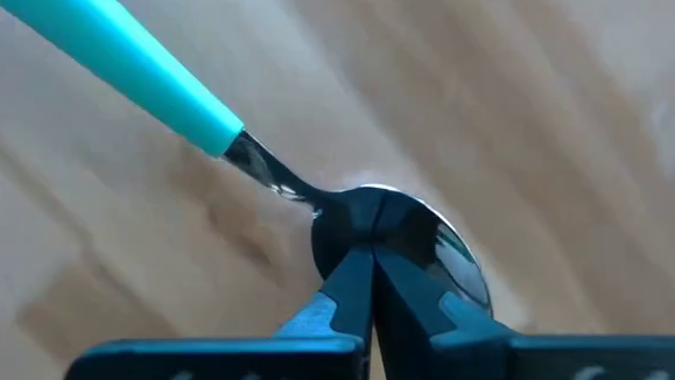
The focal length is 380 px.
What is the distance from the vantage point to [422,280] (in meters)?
0.080

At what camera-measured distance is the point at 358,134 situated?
0.102 metres

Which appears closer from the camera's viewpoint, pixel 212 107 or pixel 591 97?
pixel 212 107

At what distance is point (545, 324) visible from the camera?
0.371 ft

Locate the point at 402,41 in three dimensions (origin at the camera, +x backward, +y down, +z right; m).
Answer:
(-0.096, -0.038, 0.017)

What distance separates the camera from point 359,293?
74 millimetres

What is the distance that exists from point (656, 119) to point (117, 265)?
0.157m

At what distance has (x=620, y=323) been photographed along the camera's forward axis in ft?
0.367

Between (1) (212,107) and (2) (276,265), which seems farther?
(2) (276,265)

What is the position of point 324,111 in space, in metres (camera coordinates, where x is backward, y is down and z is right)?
(-0.101, -0.021, -0.003)

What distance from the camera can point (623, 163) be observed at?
10.1 centimetres

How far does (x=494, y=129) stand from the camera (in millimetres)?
100

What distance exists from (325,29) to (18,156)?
9.5 cm

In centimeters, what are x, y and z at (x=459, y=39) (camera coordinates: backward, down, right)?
(-9.5, -3.8, 3.1)

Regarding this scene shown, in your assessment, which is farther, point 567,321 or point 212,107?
point 567,321

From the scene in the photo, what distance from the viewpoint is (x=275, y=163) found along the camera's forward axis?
103 mm

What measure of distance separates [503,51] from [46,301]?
0.504ft

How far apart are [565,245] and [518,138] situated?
0.114 ft

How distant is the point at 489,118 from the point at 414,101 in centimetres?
2.0

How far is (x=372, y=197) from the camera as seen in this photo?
0.104 m
